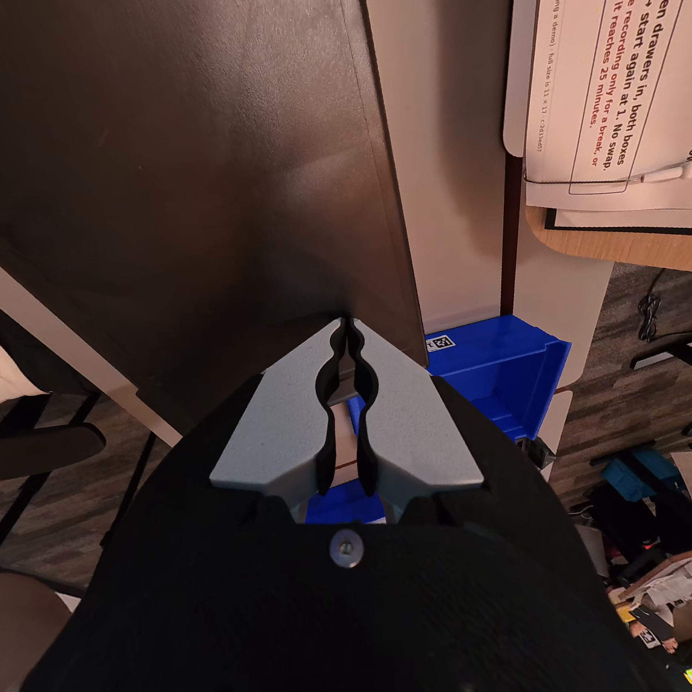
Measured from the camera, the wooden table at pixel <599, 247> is 24.4 cm away.
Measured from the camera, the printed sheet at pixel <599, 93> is 18.5 cm away.
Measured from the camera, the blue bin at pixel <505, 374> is 50.5 cm away.
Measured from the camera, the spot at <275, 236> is 12.4 cm away.
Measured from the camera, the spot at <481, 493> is 6.2 cm away.
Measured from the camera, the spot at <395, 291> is 15.1 cm away.
